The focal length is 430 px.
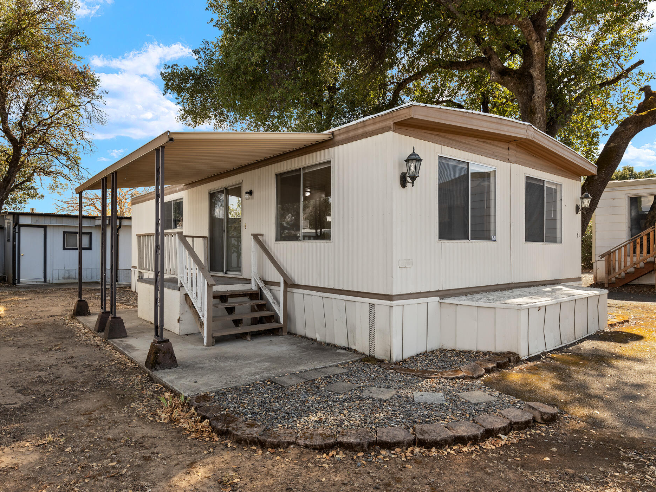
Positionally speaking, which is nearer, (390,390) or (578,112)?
(390,390)

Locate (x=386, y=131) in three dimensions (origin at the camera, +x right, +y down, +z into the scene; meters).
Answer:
(0.64, -1.24, 4.62)

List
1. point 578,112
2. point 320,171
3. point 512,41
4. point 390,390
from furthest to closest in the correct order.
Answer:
1. point 578,112
2. point 512,41
3. point 320,171
4. point 390,390

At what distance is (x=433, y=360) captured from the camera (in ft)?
15.1

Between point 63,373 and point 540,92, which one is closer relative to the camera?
point 63,373

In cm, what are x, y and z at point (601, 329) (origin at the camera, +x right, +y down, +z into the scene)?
(409, 125, 633)

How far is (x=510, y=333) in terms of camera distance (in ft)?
15.2

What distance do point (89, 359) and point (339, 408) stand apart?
130 inches

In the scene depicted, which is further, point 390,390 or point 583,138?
point 583,138

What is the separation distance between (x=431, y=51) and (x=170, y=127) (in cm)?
833

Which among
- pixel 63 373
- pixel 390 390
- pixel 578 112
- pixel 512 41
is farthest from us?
pixel 578 112

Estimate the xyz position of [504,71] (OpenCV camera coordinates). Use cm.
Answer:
(414, -409, 994)

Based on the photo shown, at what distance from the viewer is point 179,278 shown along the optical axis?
19.2 ft

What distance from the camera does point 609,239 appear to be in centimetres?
1237

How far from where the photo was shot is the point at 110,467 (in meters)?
2.47

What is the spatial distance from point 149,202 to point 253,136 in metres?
7.60

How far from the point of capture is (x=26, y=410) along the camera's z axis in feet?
11.0

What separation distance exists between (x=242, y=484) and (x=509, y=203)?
209 inches

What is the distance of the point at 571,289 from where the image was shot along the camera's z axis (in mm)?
6456

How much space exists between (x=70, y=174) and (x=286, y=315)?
1456 cm

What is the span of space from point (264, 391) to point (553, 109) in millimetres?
10694

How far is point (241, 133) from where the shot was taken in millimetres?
4606

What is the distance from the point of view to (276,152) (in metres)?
5.94
